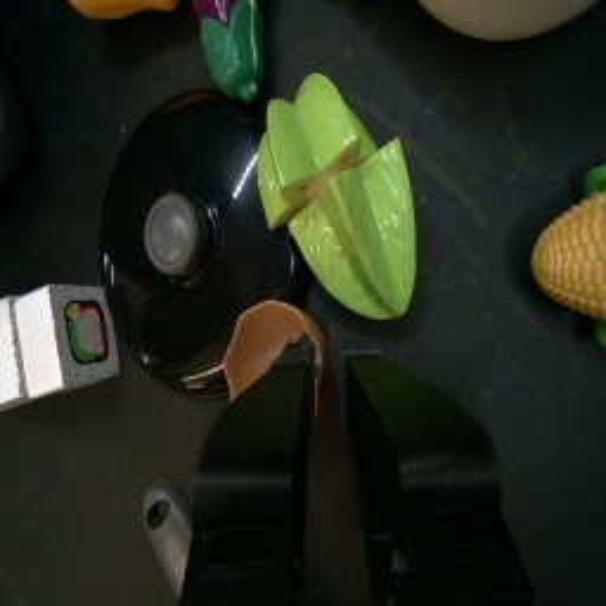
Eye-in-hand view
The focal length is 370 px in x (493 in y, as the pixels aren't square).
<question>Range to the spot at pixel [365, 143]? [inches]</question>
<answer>It's about 6in away.</answer>
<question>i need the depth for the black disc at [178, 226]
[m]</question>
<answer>The depth is 0.16m.</answer>
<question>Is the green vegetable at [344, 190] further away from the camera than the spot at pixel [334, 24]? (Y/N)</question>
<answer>N</answer>
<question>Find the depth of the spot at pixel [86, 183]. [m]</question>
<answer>Approximately 0.21m.</answer>
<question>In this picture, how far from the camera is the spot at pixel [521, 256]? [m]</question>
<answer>0.16m.</answer>
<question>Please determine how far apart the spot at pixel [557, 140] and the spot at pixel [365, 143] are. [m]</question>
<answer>About 0.09m, straight-line.</answer>
